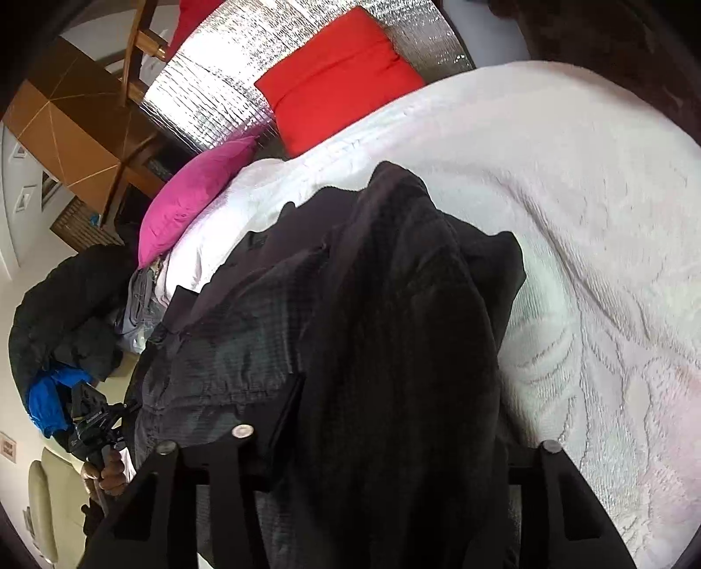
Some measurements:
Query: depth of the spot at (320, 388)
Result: Relative to the camera, the spot at (320, 388) sits at a depth of 10.2 centimetres.
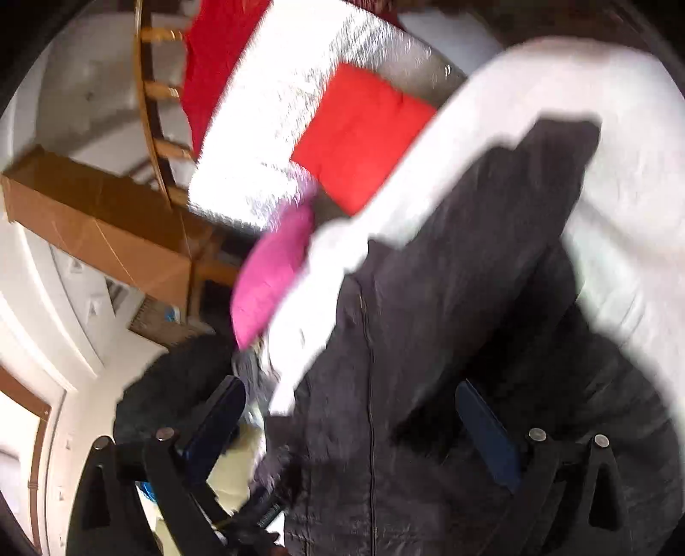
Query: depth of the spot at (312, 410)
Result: Relative to the camera, the spot at (312, 410) sits at a depth of 41.4 centimetres.
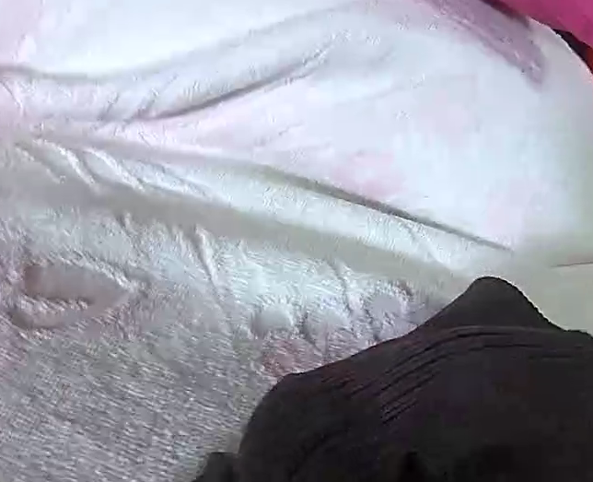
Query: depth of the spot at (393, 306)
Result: Relative to the camera, the spot at (393, 306) sits at a depth of 21.6 centimetres.
